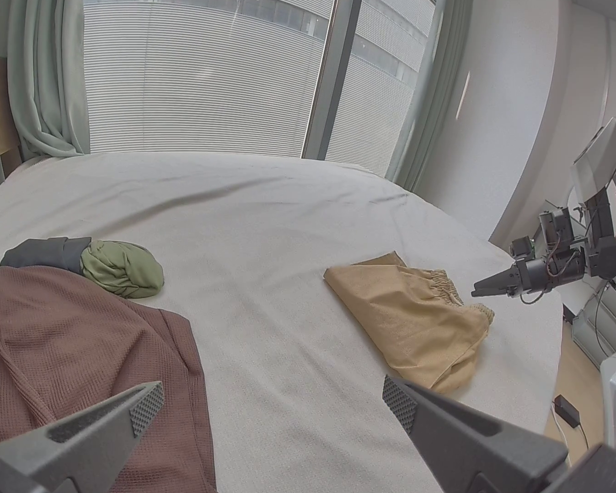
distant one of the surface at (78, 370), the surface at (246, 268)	The surface at (246, 268)
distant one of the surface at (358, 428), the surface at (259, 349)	The surface at (259, 349)
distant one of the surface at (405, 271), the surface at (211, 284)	The surface at (405, 271)
